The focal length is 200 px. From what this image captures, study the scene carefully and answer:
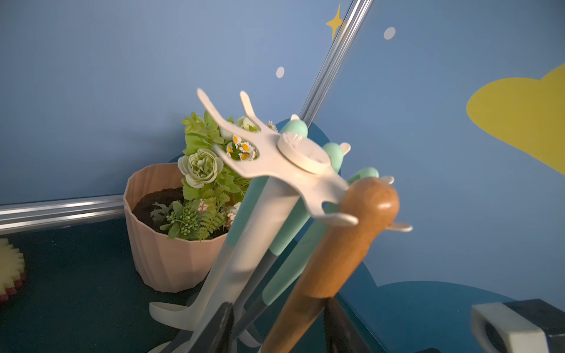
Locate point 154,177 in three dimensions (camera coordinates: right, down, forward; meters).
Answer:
(-0.234, -0.026, 0.370)

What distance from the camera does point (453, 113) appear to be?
16.20 inches

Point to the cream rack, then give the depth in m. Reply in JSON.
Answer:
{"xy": [303, 156], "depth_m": 0.090}

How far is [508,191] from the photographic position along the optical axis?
0.373m

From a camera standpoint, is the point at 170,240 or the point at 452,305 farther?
the point at 452,305

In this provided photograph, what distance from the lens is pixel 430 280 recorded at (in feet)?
1.542

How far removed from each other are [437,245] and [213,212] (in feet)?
1.630

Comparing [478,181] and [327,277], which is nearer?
[327,277]

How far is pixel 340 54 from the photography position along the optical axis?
20.91 inches

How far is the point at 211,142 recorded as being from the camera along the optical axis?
0.289m

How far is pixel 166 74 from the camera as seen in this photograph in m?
0.340

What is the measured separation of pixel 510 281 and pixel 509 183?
0.594 ft

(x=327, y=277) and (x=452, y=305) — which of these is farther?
(x=452, y=305)

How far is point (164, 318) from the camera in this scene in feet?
0.736

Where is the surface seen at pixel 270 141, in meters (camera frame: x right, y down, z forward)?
(-0.004, -0.023, 0.099)

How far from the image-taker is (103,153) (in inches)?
13.98

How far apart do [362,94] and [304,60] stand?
174 millimetres

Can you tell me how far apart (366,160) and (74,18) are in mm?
582
